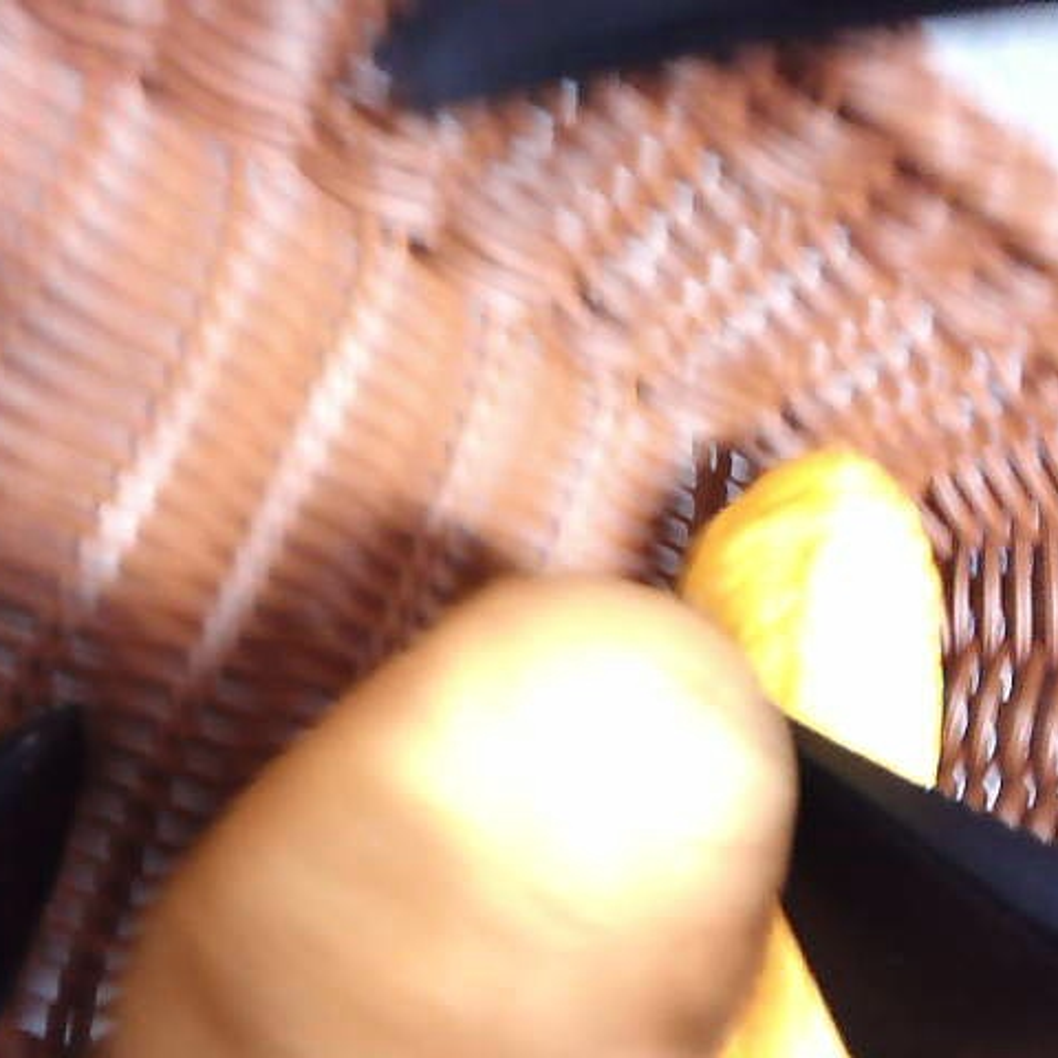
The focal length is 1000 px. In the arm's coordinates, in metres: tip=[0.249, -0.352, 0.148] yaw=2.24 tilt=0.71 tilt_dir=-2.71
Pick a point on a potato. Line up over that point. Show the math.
Potato: at (525, 882)
Going straight down, the gripper lands at: (408, 733)
Error right in the picture: about 0.002 m
Error up in the picture: about -0.019 m
Picture right, in the arm's axes = (cos(yaw), sin(yaw)) = (cos(2.24), sin(2.24)) = (-0.620, 0.784)
Picture up, in the arm's axes = (-sin(yaw), cos(yaw)) = (-0.784, -0.620)
Move = error right * picture right + error up * picture up = 0.002 * (-0.620, 0.784) + (-0.019) * (-0.784, -0.620) = (0.014, 0.013) m
New position = tip + move = (0.249, -0.352) + (0.014, 0.013) = (0.263, -0.339) m
Distance to move = sqrt(0.014^2 + 0.013^2) = 0.019 m
Lined up to begin with (within 0.02 m)? 0.019 < 0.02, so yes
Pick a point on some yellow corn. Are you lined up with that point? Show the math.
Yellow corn: at (834, 598)
Going straight down, the gripper lands at: (408, 733)
Error right in the picture: about 0.057 m
Error up in the picture: about 0.017 m
Picture right, in the arm's axes = (cos(yaw), sin(yaw)) = (cos(2.24), sin(2.24)) = (-0.620, 0.784)
Picture up, in the arm's axes = (-sin(yaw), cos(yaw)) = (-0.784, -0.620)
Move = error right * picture right + error up * picture up = 0.057 * (-0.620, 0.784) + 0.017 * (-0.784, -0.620) = (-0.049, 0.034) m
New position = tip + move = (0.249, -0.352) + (-0.049, 0.034) = (0.200, -0.318) m
Distance to move = sqrt((-0.049)^2 + 0.034^2) = 0.060 m
Lined up (within 0.02 m)? 0.060 >= 0.02, so no
